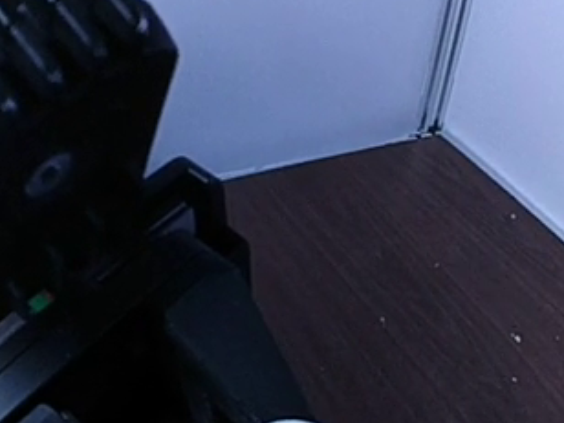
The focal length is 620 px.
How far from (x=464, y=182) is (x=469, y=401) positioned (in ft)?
1.182

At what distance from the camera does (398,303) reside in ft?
2.048

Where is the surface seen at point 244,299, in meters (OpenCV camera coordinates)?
(-0.008, 0.018, 0.125)

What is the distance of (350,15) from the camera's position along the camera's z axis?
0.786 m

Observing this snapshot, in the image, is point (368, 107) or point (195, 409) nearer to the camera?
point (195, 409)

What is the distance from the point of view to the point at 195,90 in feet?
2.445

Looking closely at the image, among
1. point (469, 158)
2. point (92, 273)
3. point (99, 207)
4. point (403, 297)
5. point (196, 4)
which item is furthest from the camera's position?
point (469, 158)

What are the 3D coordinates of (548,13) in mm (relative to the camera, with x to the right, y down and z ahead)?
(330, -254, 707)

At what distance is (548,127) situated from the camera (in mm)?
751

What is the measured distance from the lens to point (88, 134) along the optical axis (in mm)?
66

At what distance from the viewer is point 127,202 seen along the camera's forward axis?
95 millimetres

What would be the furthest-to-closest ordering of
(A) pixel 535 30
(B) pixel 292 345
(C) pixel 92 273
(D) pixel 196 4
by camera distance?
(A) pixel 535 30 → (D) pixel 196 4 → (B) pixel 292 345 → (C) pixel 92 273

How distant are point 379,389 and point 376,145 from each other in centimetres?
48.2

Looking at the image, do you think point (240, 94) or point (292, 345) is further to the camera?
point (240, 94)

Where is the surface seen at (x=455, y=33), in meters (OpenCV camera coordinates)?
(0.249, -0.262, 0.861)

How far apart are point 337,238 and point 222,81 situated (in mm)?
242

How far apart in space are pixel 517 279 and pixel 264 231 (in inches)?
11.47

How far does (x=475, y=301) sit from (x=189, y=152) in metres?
0.400

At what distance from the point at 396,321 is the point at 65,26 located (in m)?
0.578

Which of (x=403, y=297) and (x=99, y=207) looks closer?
(x=99, y=207)

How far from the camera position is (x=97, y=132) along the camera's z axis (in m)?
0.068

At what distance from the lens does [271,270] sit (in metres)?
0.652

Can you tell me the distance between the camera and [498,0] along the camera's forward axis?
77.7cm
